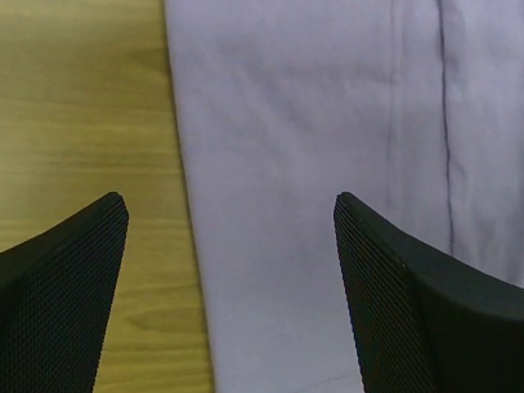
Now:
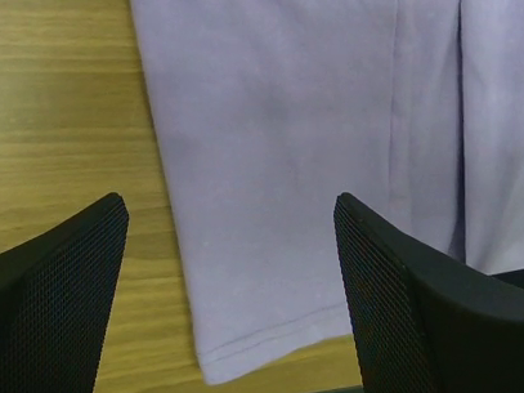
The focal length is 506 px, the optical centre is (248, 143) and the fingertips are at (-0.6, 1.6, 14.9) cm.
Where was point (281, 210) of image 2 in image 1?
[293, 288]
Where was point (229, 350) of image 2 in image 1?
out of view
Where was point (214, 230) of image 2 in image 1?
[236, 305]
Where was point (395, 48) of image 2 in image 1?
[388, 154]
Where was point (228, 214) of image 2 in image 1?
[249, 291]
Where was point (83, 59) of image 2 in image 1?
[132, 163]
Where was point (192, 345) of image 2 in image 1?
out of view
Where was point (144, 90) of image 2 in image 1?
[184, 188]
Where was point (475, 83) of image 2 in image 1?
[458, 173]
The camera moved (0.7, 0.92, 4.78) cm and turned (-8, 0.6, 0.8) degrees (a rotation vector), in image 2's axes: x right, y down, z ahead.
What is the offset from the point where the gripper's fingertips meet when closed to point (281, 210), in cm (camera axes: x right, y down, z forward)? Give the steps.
Match in image 1: (293, 288)
Lens distortion: small
Corrected for the turn = (293, 288) rotated by (8, -0.6, -0.8) degrees = (288, 213)
Disparity in x = 288 − 281 = 7 px, too small to triangulate
Depth by eye ≈ 24.7 cm
Right of the camera = (x − centre x) × depth / focal length = (281 − 248) × 24.7 / 506 = 1.6 cm
Down from the camera = (y − centre y) × depth / focal length = (210 − 143) × 24.7 / 506 = 3.3 cm
From the fingertips = (right, down, depth) − fingertips = (1.6, 3.3, 24.7) − (-0.6, 1.6, 14.9) = (2.2, 1.7, 9.8) cm
Between the fingers? no
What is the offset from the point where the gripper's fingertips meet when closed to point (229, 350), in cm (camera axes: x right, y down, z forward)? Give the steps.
Match in image 1: out of view, so can't triangulate
Depth by eye ≈ 26.9 cm
Right of the camera = (x − centre x) × depth / focal length = (229 − 248) × 26.9 / 506 = -1.0 cm
Down from the camera = (y − centre y) × depth / focal length = (350 − 143) × 26.9 / 506 = 11.0 cm
From the fingertips = (right, down, depth) − fingertips = (-1.0, 11.0, 26.9) − (-0.6, 1.6, 14.9) = (-0.4, 9.4, 12.0) cm
Between the fingers? no
